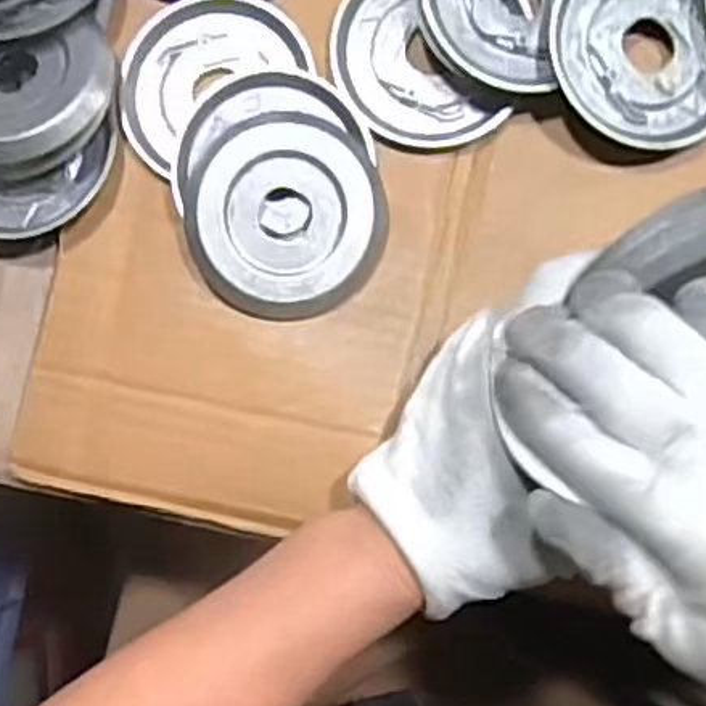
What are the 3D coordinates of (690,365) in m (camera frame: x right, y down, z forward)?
(0.105, 0.005, 0.293)

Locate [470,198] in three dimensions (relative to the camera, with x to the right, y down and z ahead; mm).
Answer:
(51, -67, 412)

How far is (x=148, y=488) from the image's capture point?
395 mm

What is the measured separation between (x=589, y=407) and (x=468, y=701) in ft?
0.838

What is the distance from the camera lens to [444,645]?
49.1 cm

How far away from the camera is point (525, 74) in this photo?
0.399 metres

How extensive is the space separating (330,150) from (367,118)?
0.022 meters

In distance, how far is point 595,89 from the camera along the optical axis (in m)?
0.391

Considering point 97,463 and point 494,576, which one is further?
point 97,463

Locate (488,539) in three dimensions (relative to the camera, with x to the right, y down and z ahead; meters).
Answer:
(0.049, 0.068, 0.333)

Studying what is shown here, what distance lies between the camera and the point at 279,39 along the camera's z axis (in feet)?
1.371

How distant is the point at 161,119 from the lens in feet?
1.354

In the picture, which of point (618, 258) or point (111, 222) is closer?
point (618, 258)

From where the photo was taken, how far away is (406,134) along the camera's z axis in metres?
0.409

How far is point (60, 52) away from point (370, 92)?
13.7 cm

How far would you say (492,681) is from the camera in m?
0.488

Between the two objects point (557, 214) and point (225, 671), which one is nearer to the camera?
point (225, 671)

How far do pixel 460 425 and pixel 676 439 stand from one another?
82 mm

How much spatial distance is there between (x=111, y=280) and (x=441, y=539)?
19.1 centimetres

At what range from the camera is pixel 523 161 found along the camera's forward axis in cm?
41.2

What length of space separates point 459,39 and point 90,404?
22.3cm
